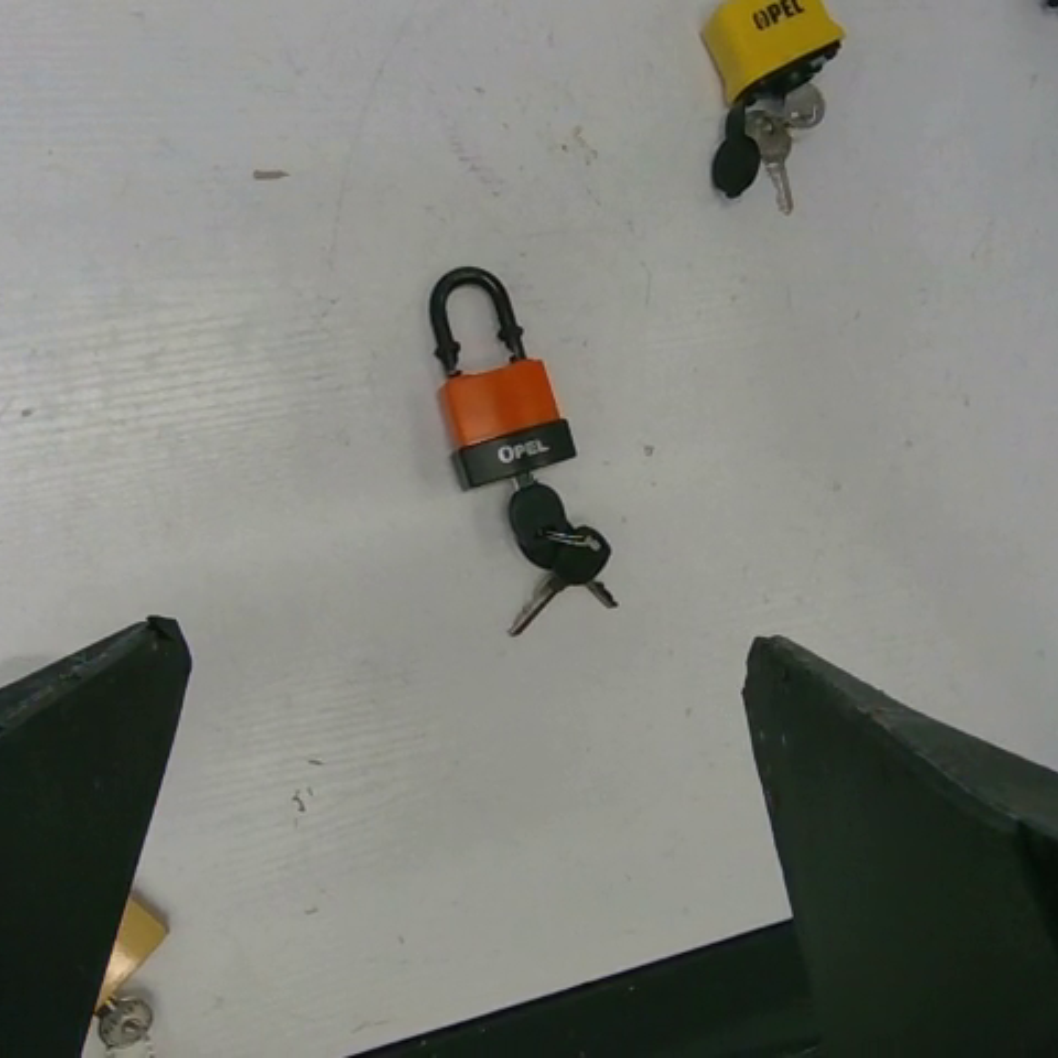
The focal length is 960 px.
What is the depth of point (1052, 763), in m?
0.47
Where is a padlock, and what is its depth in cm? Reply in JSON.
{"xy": [508, 428], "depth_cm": 36.2}
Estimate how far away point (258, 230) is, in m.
0.36
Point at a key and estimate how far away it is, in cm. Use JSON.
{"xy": [768, 126], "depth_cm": 40.5}
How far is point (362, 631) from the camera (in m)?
0.37
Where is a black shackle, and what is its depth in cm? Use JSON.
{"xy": [468, 276], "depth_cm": 37.4}
